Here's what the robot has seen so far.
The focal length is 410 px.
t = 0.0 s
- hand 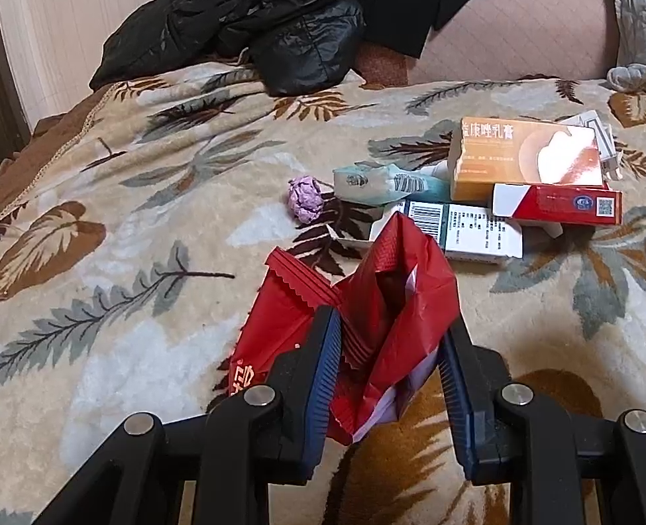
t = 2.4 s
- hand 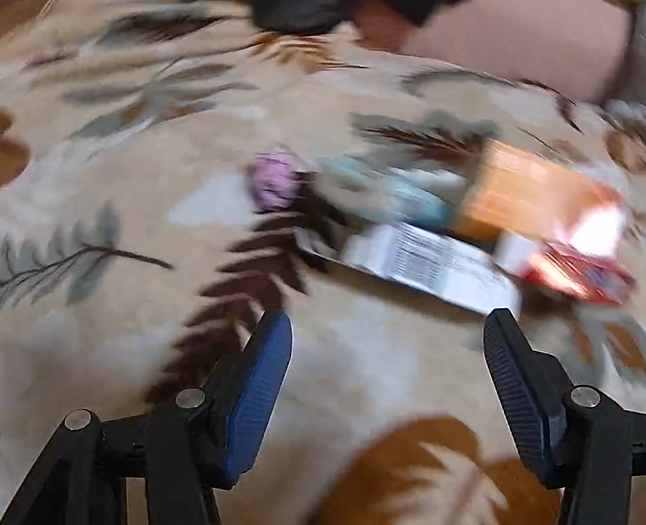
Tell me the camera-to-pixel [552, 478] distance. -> About 6.2 cm from the camera.
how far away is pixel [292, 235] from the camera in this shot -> It's about 23.4 cm away.
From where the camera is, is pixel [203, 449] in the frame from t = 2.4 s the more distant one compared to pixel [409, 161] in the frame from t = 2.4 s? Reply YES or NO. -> NO
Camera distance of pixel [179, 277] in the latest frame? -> 19.8 cm, roughly.
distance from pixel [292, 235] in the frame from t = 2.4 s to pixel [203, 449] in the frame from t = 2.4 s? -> Somewhere around 16.9 cm.
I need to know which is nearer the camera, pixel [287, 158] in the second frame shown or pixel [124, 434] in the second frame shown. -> Pretty sure it's pixel [124, 434] in the second frame shown.
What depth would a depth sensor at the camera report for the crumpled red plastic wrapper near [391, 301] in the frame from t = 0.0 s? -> The crumpled red plastic wrapper near [391, 301] in the frame from t = 0.0 s sits about 10.2 cm away.
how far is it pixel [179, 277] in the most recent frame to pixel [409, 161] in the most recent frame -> 19.5 cm
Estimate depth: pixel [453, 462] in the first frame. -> Roughly 15.5 cm.
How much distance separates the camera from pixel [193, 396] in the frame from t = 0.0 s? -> Approximately 19.7 cm.
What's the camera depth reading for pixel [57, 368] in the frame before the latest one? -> Somewhere near 21.8 cm.
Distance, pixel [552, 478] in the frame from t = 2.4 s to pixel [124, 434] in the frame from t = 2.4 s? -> I'd say 8.7 cm.
